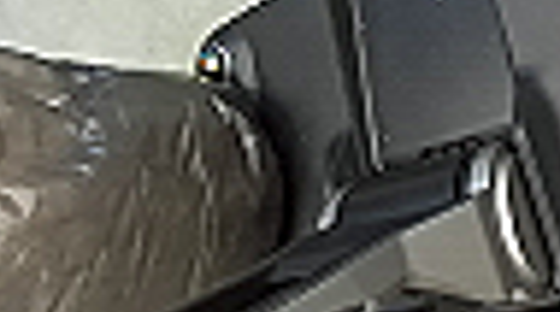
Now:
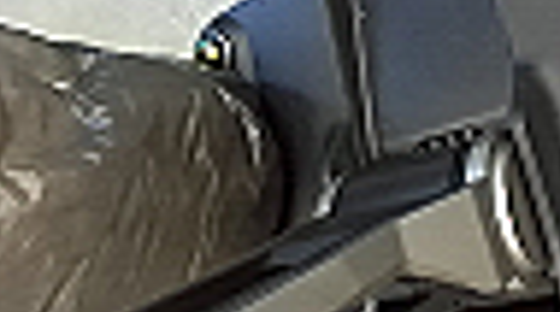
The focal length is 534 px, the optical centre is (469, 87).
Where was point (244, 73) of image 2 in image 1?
[244, 85]
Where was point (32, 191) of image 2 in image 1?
[25, 205]
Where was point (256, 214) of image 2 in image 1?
[256, 223]
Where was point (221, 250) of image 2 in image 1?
[221, 259]
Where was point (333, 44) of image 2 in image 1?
[333, 55]
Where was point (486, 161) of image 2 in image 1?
[488, 173]
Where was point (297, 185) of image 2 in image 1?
[299, 194]
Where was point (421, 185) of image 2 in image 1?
[425, 196]
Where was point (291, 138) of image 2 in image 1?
[291, 149]
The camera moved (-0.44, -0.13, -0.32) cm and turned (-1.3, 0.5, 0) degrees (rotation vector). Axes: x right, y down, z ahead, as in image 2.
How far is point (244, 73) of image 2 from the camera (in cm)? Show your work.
In image 1: (244, 85)
Lens distortion: small
Without the rotation = (244, 85) rotated by (1.3, -0.5, 0) degrees = (238, 73)
Disparity in x = 238 - 244 = -6 px, too small to triangulate
Depth ≈ 62.0 cm
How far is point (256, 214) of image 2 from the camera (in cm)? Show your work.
In image 1: (256, 223)
Lens distortion: small
Without the rotation = (256, 223) rotated by (1.3, -0.5, 0) degrees = (252, 211)
Disparity in x = 252 - 256 = -4 px, too small to triangulate
Depth ≈ 52.6 cm
